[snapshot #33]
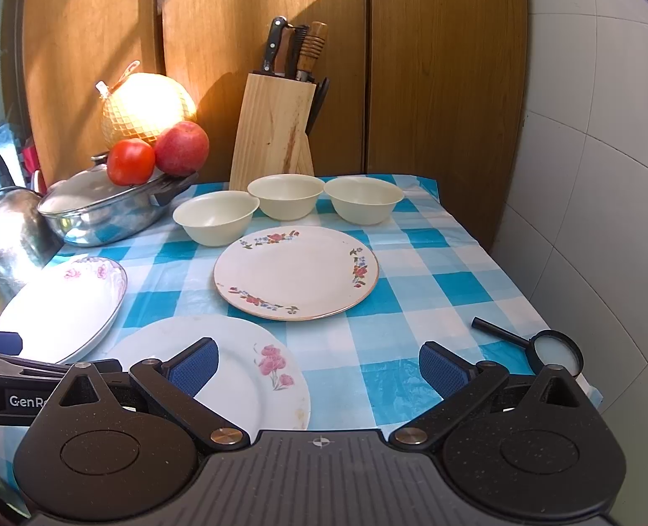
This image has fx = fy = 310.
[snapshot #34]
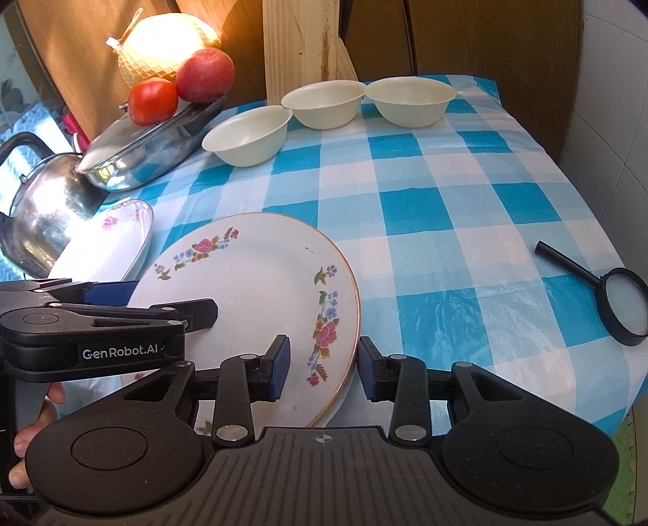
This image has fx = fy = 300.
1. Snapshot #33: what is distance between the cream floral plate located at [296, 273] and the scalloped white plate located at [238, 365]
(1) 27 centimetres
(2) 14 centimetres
(2) 14 centimetres
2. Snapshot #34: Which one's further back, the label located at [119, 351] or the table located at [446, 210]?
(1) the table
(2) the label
(1) the table
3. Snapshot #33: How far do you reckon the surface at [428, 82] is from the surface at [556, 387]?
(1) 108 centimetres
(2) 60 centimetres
(2) 60 centimetres
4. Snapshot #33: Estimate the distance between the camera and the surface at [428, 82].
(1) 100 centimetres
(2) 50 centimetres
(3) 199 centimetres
(2) 50 centimetres
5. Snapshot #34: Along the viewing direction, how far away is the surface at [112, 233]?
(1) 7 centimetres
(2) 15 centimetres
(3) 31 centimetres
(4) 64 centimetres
(3) 31 centimetres
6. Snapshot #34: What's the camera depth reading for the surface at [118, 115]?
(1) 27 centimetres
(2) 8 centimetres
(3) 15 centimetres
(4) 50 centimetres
(4) 50 centimetres
